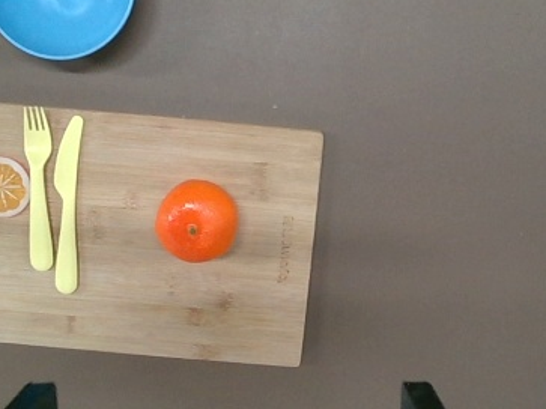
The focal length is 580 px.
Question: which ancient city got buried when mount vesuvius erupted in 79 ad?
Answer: Pompeii was buried by the eruption, along with nearby Herculaneum.

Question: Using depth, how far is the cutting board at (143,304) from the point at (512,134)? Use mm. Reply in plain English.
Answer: It's about 400 mm.

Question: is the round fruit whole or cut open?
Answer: whole

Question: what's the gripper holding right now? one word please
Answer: nothing

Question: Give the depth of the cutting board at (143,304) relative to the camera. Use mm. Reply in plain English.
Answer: Depth: 580 mm.

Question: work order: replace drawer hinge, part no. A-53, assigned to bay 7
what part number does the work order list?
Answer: A-53

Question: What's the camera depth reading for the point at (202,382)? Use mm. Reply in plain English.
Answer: Looks like 609 mm.

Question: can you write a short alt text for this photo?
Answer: An orange fruit sits on a wooden board beside a yellow fork and knife, with part of a blue dish at the top left.

